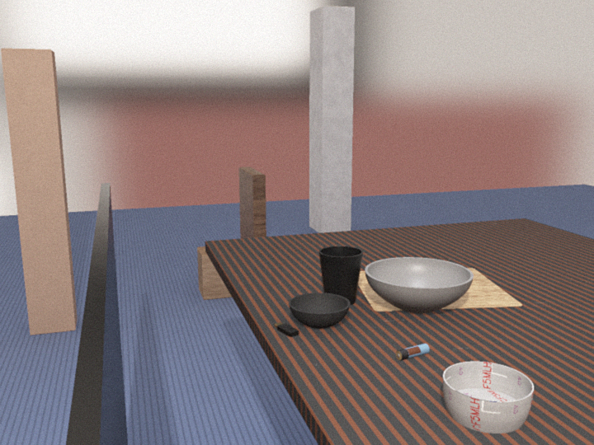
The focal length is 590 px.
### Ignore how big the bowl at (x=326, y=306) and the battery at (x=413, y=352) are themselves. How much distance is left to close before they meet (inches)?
5 inches

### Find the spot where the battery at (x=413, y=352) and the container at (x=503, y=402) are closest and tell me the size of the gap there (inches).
4 inches

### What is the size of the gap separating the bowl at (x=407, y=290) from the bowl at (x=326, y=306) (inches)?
2 inches

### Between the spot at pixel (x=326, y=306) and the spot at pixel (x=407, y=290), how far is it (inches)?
6 inches

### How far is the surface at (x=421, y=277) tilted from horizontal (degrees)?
48 degrees

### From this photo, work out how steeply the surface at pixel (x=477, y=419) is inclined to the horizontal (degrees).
79 degrees

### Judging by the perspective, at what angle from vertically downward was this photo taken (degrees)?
78 degrees

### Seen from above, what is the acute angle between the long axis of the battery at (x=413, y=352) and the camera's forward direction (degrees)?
61 degrees

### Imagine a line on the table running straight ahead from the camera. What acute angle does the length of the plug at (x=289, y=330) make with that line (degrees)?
36 degrees

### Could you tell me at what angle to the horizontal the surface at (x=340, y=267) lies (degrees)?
83 degrees

